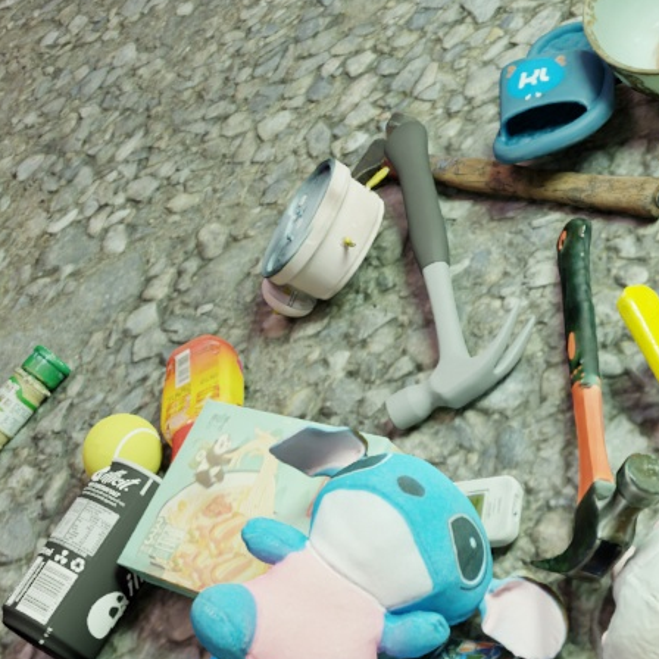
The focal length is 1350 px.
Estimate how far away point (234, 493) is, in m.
0.955
